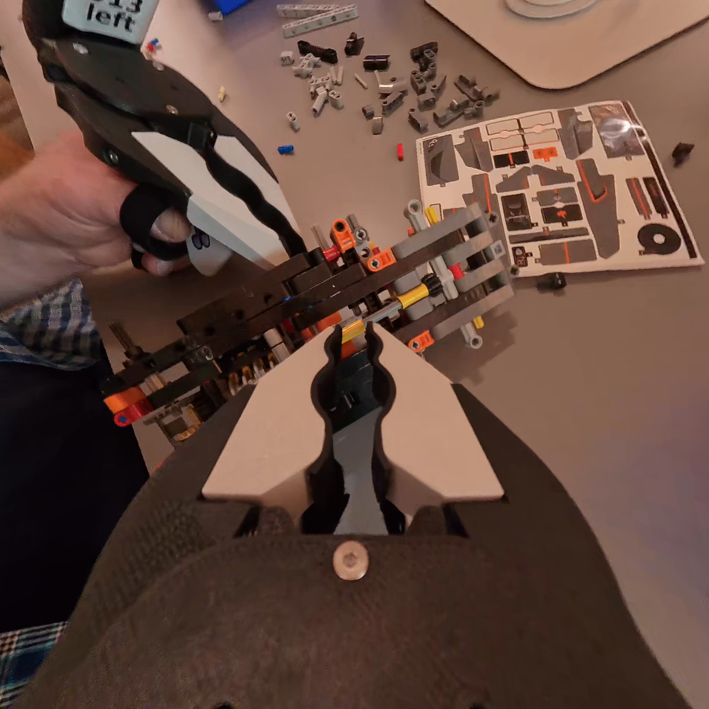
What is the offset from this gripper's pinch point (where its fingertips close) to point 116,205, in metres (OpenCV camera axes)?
(-0.135, -0.069, 0.015)

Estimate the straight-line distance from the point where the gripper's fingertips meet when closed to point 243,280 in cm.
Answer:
13.9

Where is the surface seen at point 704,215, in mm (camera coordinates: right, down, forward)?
(224, -89, 191)

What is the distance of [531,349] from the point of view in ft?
0.606

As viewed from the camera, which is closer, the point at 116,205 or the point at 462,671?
the point at 462,671

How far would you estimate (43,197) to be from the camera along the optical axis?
0.582ft

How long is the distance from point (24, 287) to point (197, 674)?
327 mm

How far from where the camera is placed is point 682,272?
182mm

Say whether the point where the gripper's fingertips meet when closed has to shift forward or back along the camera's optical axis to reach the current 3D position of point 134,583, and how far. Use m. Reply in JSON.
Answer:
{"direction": "back", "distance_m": 0.103}

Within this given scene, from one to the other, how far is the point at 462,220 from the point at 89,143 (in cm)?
18.6

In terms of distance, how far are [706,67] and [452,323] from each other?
30.2cm

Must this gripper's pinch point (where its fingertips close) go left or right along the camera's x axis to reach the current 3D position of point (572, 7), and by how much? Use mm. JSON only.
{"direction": "right", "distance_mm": 194}

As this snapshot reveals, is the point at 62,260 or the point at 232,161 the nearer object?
the point at 232,161

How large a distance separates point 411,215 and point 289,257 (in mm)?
71

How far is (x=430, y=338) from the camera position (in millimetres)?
161

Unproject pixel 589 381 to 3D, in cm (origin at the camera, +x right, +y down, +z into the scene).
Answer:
(13.6, 1.6, 17.3)

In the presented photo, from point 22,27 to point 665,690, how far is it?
3.206 ft

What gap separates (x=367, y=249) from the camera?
0.511 ft

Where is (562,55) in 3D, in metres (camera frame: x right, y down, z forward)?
(0.178, -0.255, 0.254)

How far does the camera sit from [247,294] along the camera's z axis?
147 mm

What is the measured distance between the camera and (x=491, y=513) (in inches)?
2.37

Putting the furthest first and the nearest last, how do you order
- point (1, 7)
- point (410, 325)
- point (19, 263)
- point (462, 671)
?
point (1, 7) → point (19, 263) → point (410, 325) → point (462, 671)

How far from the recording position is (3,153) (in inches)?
22.17

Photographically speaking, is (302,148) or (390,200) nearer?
(390,200)

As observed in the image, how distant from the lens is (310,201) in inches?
10.24

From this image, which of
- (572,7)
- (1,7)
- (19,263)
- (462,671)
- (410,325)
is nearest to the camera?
(462,671)

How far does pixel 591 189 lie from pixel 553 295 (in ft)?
0.277
